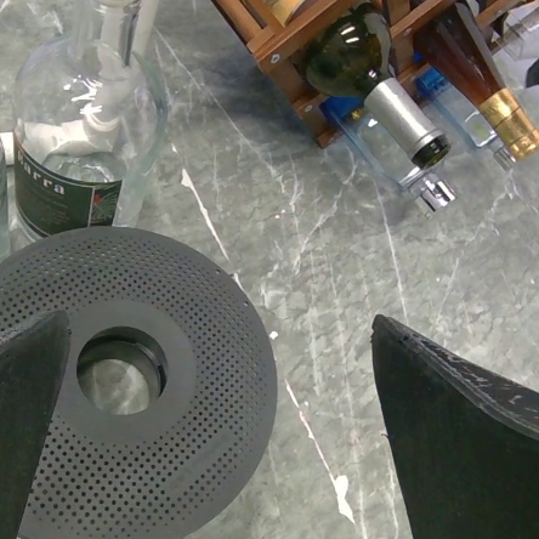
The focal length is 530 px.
Horizontally in the image, the gold foil cap @ (500, 109) is, relative to the wine bottle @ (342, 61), to the right.
Increasing the gripper's distance from the grey perforated disc requires a lateral move to the right.
direction to move the wine rack @ (272, 39) to reach the gold foil cap @ (500, 109), left or right: right
For the wine bottle versus the grey perforated disc in the camera frame, the vertical direction is up.
